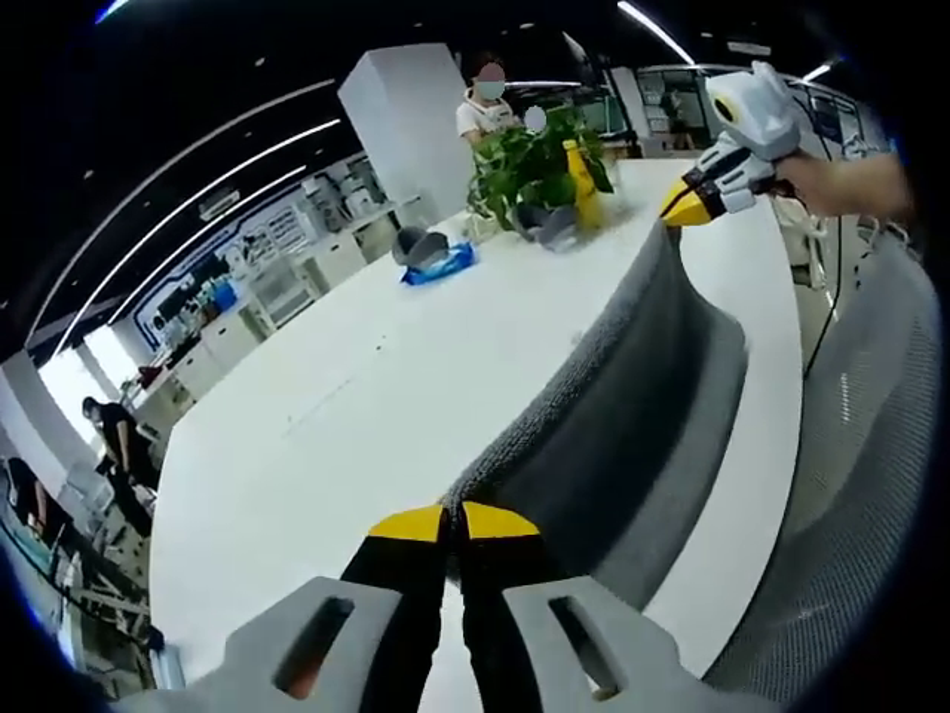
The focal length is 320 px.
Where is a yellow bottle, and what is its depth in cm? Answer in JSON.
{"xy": [585, 199], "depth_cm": 57.0}
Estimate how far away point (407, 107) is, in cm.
242.7
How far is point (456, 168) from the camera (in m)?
2.943
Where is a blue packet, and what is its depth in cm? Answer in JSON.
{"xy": [460, 259], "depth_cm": 67.3}
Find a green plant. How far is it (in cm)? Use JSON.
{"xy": [520, 164], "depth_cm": 57.9}
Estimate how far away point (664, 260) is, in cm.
21.5
